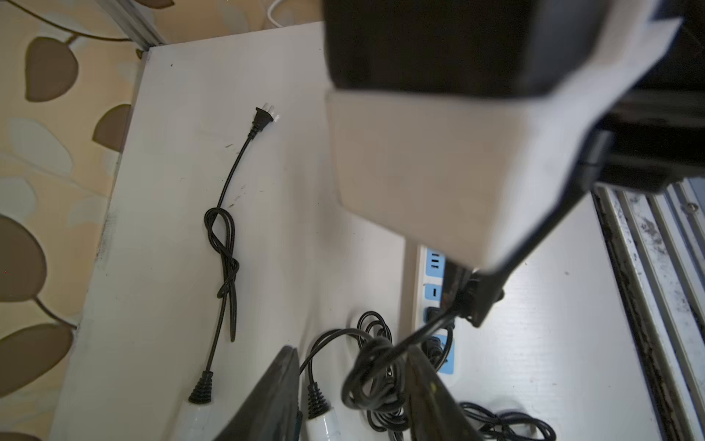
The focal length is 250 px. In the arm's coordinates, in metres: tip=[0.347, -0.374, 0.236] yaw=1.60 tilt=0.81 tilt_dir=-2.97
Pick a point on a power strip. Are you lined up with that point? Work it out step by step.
Power strip: pixel (431, 287)
Going straight down, the gripper lands at: (377, 326)
Offset right in the image ~ 0.063 m
Offset up in the image ~ 0.039 m
Image right, in the arm's axes = (cos(yaw), sin(yaw)) = (cos(1.60), sin(1.60)) = (-0.029, 1.000)
Image up, in the arm's axes = (-sin(yaw), cos(yaw)) = (-1.000, -0.029)
Move = offset right * image right + offset up * image up = 0.063 * (-0.029, 1.000) + 0.039 * (-1.000, -0.029) = (-0.041, 0.062) m
New position = tip + move = (0.347, -0.374) + (-0.041, 0.062) = (0.306, -0.312) m
Length of the move = sqrt((-0.041)**2 + 0.062**2) = 0.074 m
Lined up (within 0.02 m)? 0.074 >= 0.02, so no
